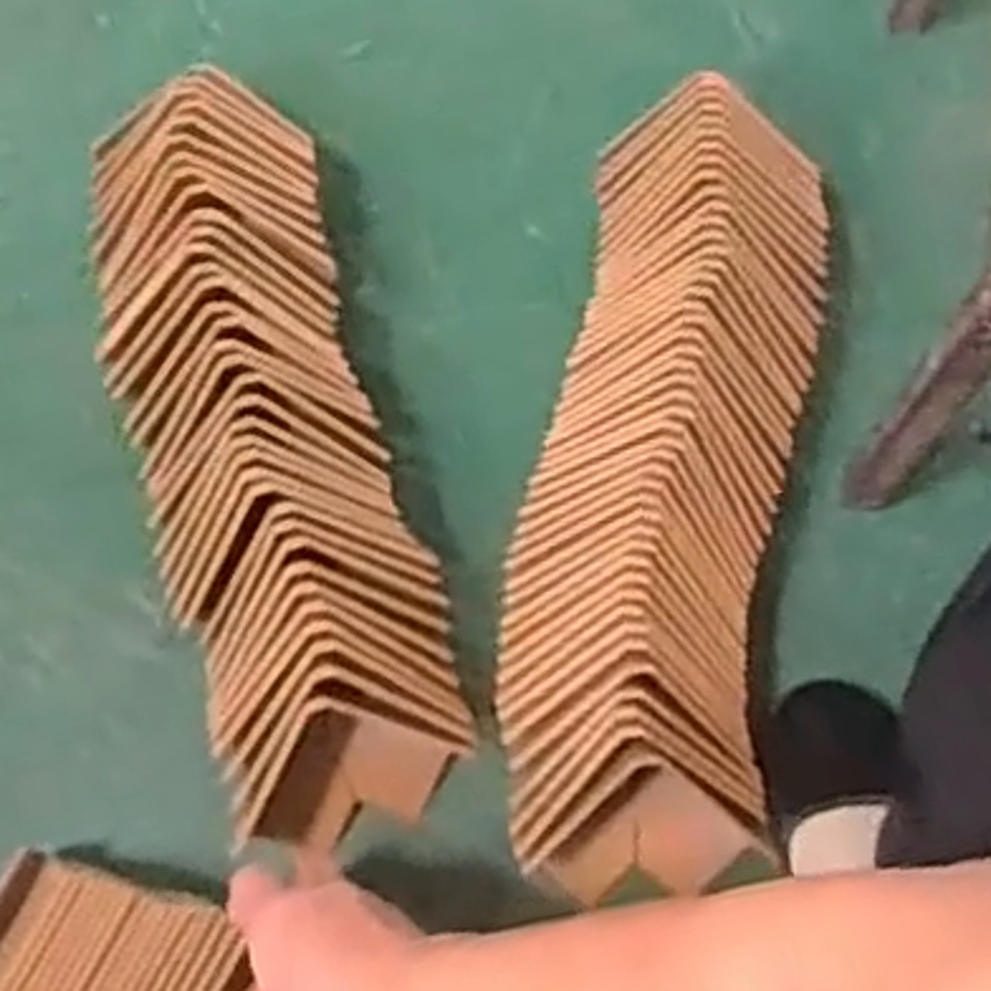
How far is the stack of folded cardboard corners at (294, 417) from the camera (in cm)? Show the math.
Opposite edges: (189, 69), (408, 819)
Actual span ≈ 39.7 cm
Span in pixels = sqrt((408 - 189)^2 + (819 - 69)^2) = 781 px
Focal length ≈ 1560 px
Distance from the camera = focal length * actual span / span in pixels = 1560 * 39.7 / 781 = 79.3 cm
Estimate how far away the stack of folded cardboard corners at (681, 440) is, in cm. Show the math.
Opposite edges: (696, 73), (602, 897)
Actual span ≈ 41.6 cm
Span in pixels = sqrt((696 - 602)^2 + (897 - 73)^2) = 829 px
Distance from the camera = focal length * actual span / span in pixels = 1560 * 41.6 / 829 = 78.3 cm
